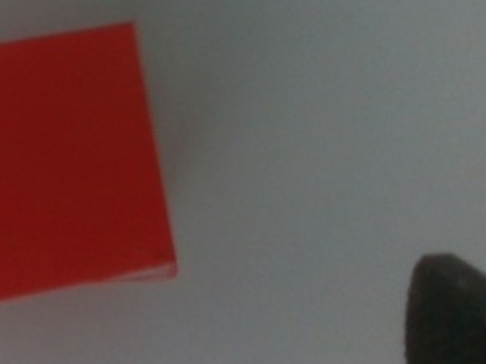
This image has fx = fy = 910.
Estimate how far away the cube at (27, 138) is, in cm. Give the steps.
True size ~ 5.0 cm
Edge pixels: (11, 42), (53, 290)
Size in pixels = sqrt((53 - 11)**2 + (290 - 42)**2) = 252 px
Distance = focal length * true size / size in pixels = 910 * 5.0 / 252 = 18.1 cm
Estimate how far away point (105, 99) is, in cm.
18.3
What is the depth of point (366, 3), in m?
0.243
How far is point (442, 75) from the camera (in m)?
0.243
